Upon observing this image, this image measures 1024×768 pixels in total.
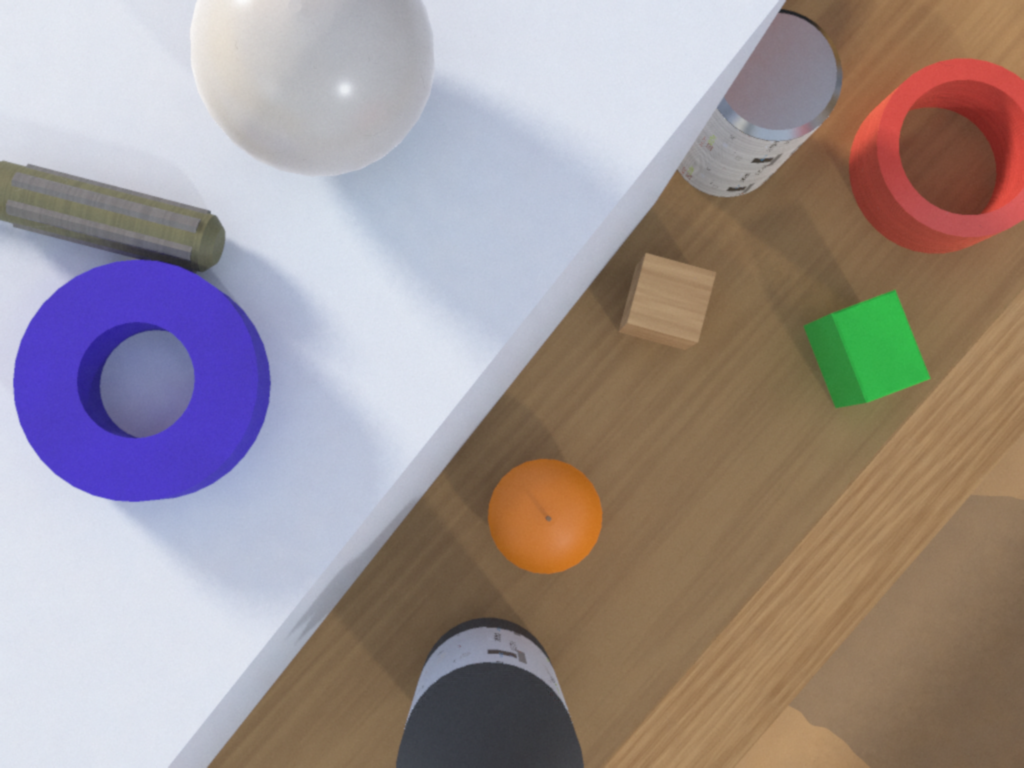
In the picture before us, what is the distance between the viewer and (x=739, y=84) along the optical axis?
54.7 cm

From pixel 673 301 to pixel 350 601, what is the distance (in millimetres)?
247

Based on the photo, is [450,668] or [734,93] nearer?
[450,668]

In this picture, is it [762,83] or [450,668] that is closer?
[450,668]

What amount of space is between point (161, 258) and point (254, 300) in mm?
29

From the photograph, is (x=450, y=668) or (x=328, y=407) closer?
(x=328, y=407)

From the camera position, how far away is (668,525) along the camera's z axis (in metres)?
0.652

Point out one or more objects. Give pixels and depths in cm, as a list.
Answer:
- ball [313,77]: 27.7 cm

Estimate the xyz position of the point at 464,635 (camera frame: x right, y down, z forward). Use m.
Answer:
(-0.025, 0.130, 0.589)

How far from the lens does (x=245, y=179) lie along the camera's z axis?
33.6 centimetres

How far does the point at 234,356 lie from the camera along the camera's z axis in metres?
0.313

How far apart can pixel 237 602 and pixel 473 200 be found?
0.445 ft

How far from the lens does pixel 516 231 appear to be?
1.104ft

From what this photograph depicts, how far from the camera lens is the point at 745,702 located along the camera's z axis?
4.937 feet

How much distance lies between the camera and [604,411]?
65.6 centimetres

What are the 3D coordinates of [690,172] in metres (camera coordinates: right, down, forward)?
(0.102, -0.120, 0.646)

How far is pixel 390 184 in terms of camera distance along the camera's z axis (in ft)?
1.104

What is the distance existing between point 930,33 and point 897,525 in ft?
3.204
